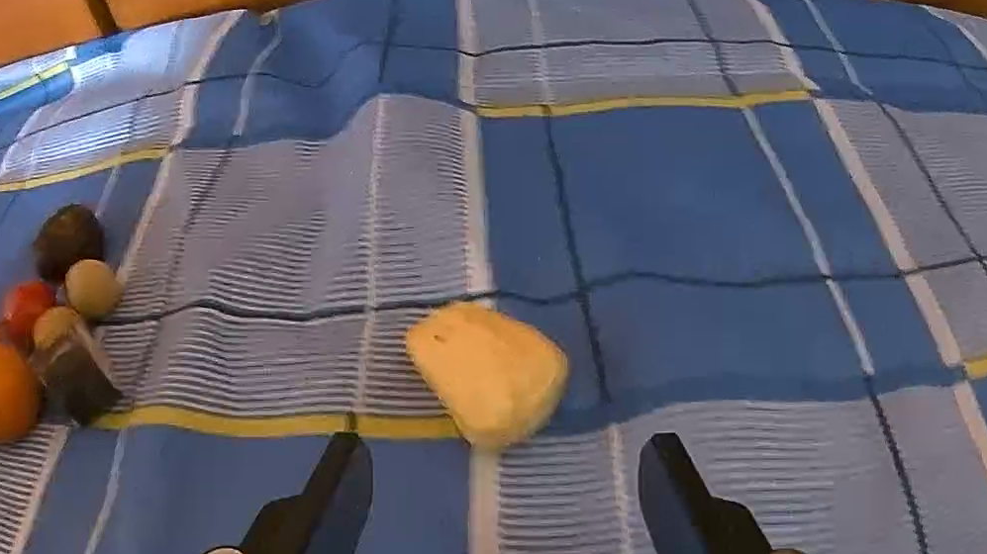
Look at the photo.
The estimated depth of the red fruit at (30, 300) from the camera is 8.3 inches.
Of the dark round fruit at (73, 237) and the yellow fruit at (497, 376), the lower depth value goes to the yellow fruit.
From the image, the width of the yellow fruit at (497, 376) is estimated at 1.4 inches.
